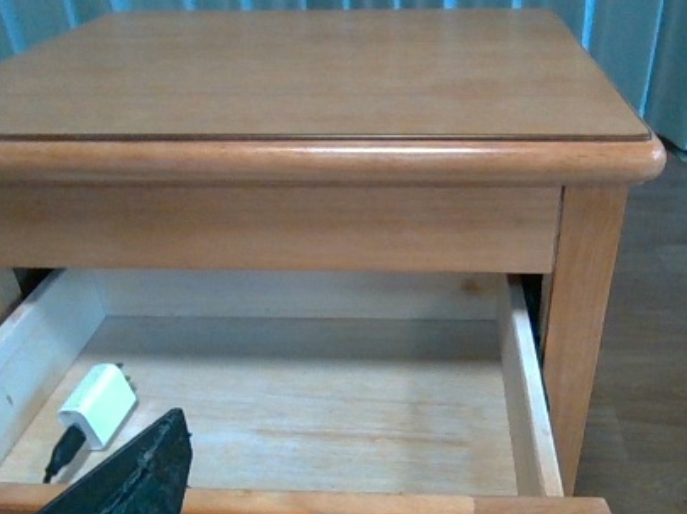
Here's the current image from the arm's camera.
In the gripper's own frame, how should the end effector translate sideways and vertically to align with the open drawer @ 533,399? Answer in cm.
right: 6.6 cm, then down: 18.2 cm
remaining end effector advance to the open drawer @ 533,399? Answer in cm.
21.9 cm
